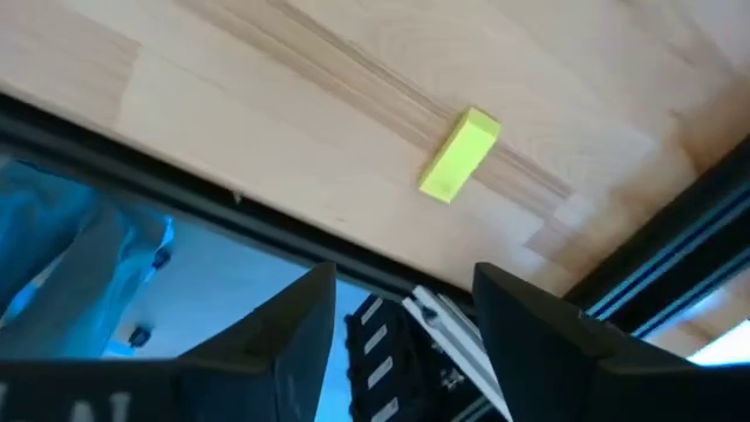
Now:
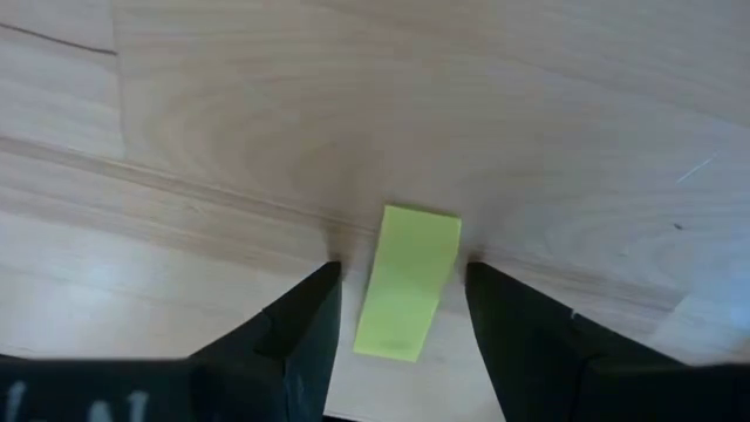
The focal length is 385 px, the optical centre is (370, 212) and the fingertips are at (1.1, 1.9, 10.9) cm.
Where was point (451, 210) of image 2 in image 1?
[498, 118]
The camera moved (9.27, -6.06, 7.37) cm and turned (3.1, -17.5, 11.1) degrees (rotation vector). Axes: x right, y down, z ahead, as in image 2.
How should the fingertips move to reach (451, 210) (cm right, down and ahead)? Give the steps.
Same point in image 1: (498, 118)
Lens distortion: small
With the camera's turn undone = (498, 118) rotated by (-3.1, 17.5, -11.1) degrees = (621, 88)
Parallax in x = 621 − 451 = 170 px
Pixels from centre = 621 − 370 = 251 px
Depth = (focal length × move right − pixels from centre × move ahead) ÷ parallax = (385 × 9.27 − 251 × 7.37) ÷ 170 = (3568.95 − 1849.87) ÷ 170 = 1719.08 ÷ 170 = 10.1 cm
Right of the camera = (x − centre x) × depth ÷ focal length = (451 − 370) × 10.1 ÷ 385 = 2.1 cm
Down from the camera = (y − centre y) × depth ÷ focal length = (210 − 212) × 10.1 ÷ 385 = -0.1 cm
From the fingertips = (right, down, depth) − fingertips = (2.1, -0.1, 10.1) − (1.1, 1.9, 10.9) = (1.0, -2.0, -0.8) cm
Between the fingers? no
